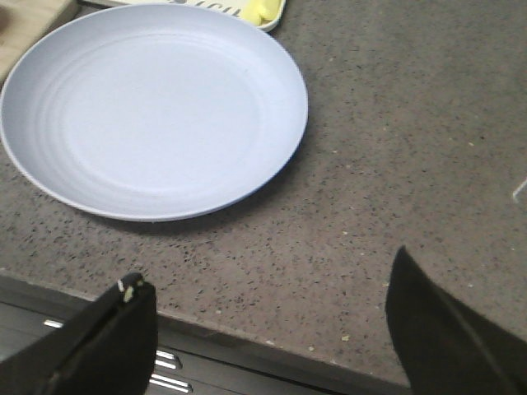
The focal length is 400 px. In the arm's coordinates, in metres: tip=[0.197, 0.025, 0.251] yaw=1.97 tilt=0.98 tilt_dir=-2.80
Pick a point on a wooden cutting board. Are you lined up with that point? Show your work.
Wooden cutting board: pixel (26, 20)
Where the gripper would land, going straight down: (252, 390)
Error right in the picture: about -0.204 m
Error up in the picture: about 0.297 m
Picture right, in the arm's axes = (cos(yaw), sin(yaw)) = (cos(1.97), sin(1.97)) = (-0.389, 0.921)
Picture up, in the arm's axes = (-sin(yaw), cos(yaw)) = (-0.921, -0.389)
Move = error right * picture right + error up * picture up = -0.204 * (-0.389, 0.921) + 0.297 * (-0.921, -0.389) = (-0.194, -0.303) m
Goal = tip + move = (0.197, 0.025) + (-0.194, -0.303) = (0.003, -0.278) m
Length of the move = sqrt((-0.194)^2 + (-0.303)^2) = 0.360 m
Lined up (within 0.02 m)? 0.360 >= 0.02, so no
